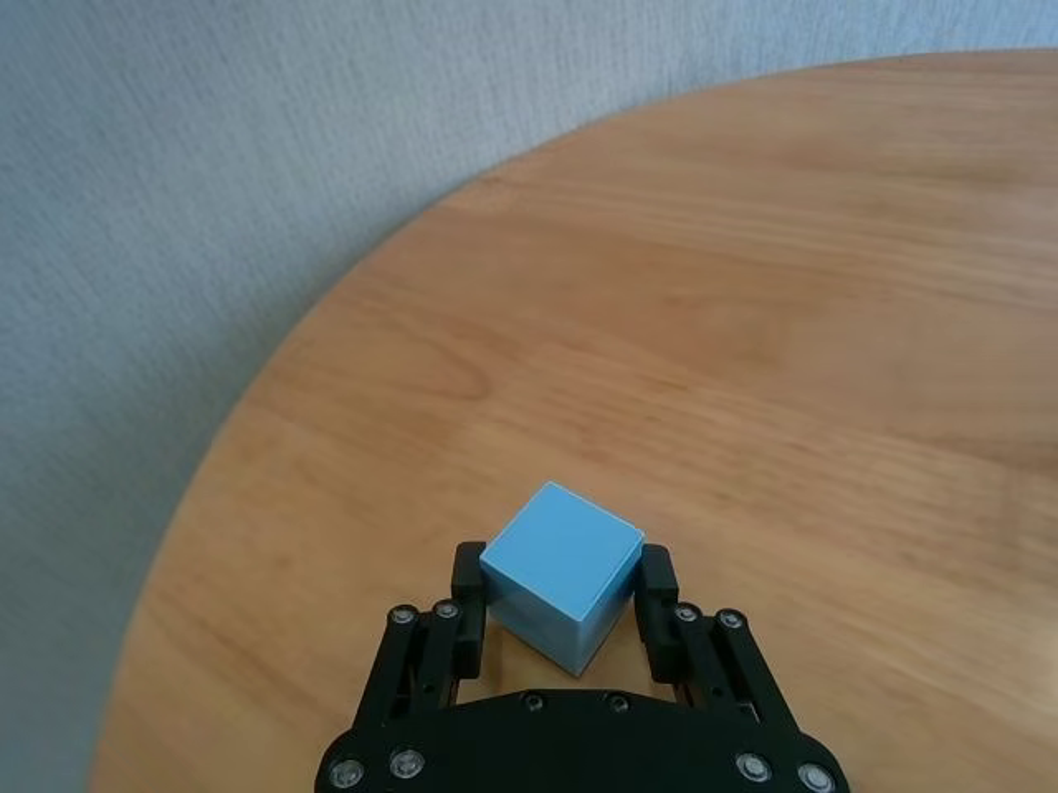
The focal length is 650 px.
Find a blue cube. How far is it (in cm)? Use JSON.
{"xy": [559, 565], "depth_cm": 15.6}
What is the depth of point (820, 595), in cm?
17.5
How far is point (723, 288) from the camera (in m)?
0.267
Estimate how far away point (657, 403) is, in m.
0.231
